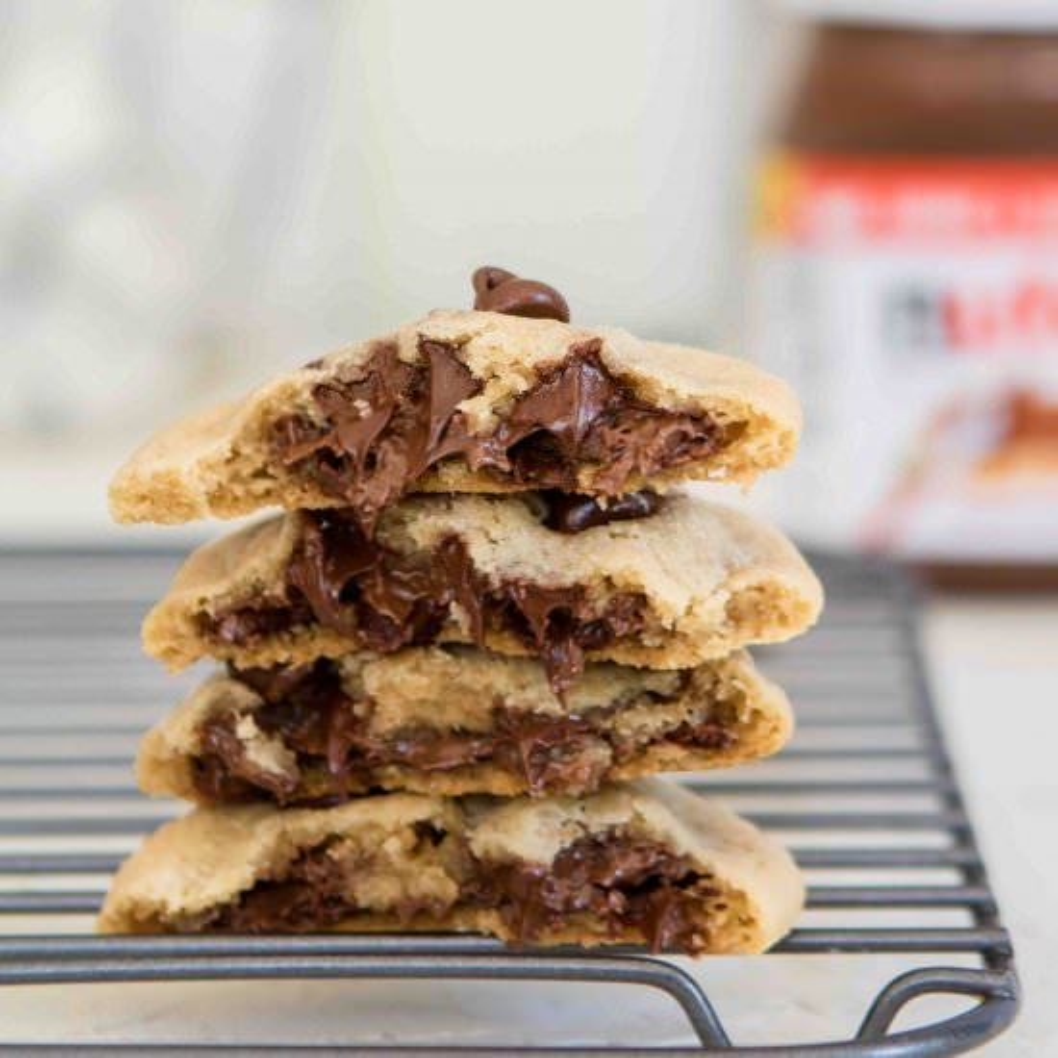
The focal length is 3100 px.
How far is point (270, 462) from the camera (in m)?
0.357
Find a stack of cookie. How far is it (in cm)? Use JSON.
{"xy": [470, 639], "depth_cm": 36.2}
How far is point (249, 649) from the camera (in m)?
0.367
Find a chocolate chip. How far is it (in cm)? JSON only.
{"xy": [516, 295], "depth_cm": 36.3}
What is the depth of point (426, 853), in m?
0.367
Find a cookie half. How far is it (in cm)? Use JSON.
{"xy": [468, 872], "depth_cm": 36.7}
